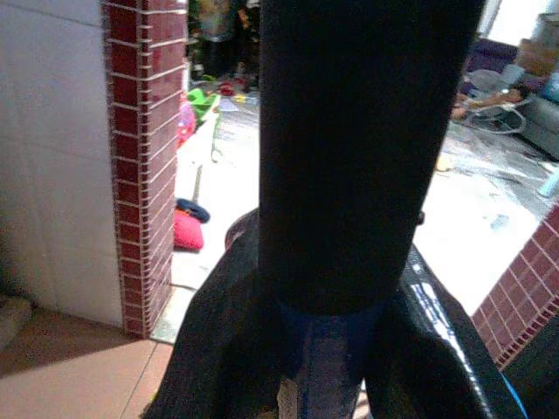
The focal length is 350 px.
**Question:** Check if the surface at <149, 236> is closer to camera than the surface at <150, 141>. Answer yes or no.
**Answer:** No.

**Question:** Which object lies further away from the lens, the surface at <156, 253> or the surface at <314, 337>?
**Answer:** surface at <156, 253>

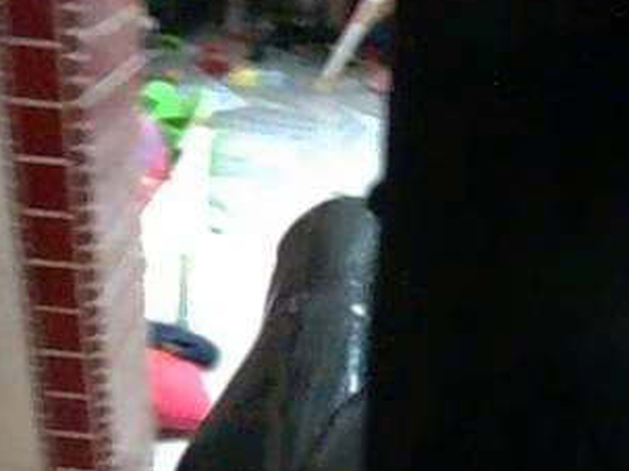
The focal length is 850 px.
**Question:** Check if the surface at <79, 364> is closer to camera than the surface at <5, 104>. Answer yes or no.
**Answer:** No.

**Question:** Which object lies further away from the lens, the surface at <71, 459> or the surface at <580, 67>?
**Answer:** surface at <71, 459>

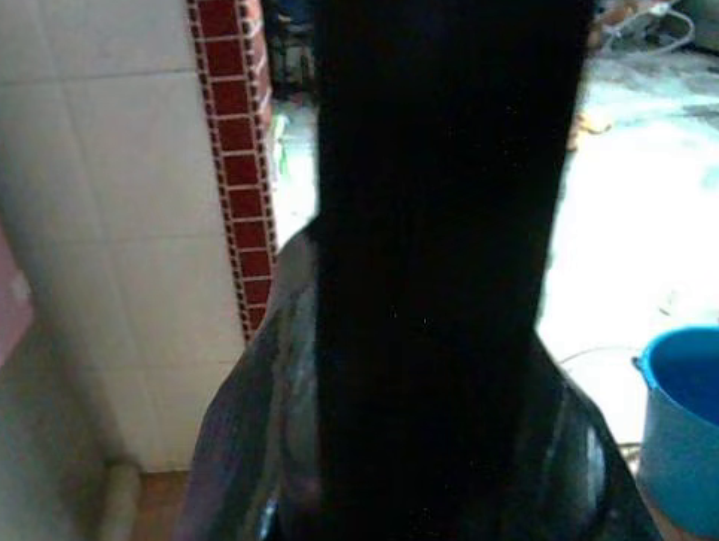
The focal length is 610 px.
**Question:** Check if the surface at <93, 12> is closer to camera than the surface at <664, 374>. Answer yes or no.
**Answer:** Yes.

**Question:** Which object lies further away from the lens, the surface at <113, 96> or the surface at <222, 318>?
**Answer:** surface at <222, 318>

